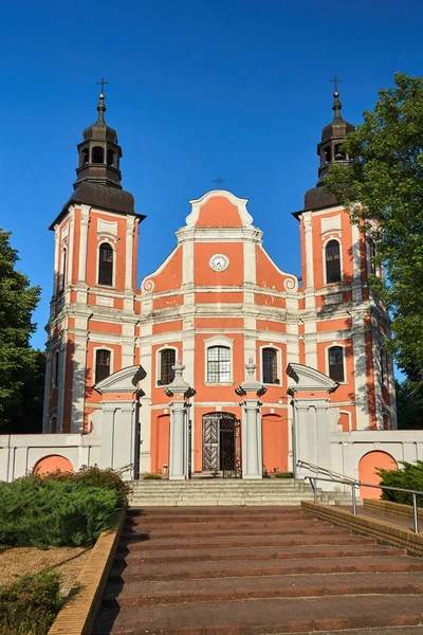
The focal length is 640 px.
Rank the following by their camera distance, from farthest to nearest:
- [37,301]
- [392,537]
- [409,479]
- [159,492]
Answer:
[37,301]
[159,492]
[409,479]
[392,537]

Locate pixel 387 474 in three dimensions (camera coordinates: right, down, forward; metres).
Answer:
(3.94, 3.52, 14.43)

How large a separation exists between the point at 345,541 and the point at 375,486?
1811 millimetres

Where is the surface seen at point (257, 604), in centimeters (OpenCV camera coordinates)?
(54, 337, 756)

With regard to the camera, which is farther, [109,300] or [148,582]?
[109,300]

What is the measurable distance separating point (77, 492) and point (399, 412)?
32.8m

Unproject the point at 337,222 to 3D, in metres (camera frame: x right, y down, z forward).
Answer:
(6.00, -4.49, 30.58)

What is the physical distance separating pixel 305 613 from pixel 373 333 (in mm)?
22161

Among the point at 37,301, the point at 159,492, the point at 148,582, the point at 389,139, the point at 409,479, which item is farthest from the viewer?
the point at 37,301

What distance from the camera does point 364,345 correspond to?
92.8ft

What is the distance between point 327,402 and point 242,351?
1070 centimetres

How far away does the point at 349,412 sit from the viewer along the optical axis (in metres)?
27.7

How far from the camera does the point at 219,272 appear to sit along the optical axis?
30.2 meters

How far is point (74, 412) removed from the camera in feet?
92.2

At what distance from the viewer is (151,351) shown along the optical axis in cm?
3012

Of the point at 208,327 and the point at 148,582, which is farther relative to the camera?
the point at 208,327

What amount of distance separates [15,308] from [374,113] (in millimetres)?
14408

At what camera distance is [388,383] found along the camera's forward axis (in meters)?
29.8

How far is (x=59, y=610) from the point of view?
242 inches

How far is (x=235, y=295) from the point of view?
97.8 feet

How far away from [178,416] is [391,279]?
25.7 feet

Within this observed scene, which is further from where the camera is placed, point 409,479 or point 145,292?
point 145,292

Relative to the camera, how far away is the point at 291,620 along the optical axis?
6836 millimetres
